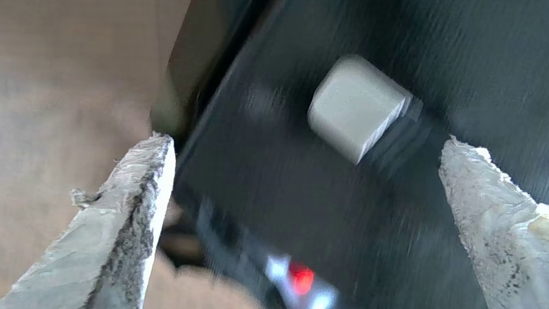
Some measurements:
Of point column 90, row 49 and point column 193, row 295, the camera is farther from point column 193, row 295.
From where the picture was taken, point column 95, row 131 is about 36.6 cm away.
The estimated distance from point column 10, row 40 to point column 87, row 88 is 8.4 cm.
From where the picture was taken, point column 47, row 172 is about 39.9 cm away.
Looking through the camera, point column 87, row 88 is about 35.2 cm away.
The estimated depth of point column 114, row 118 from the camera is 35.7 cm.
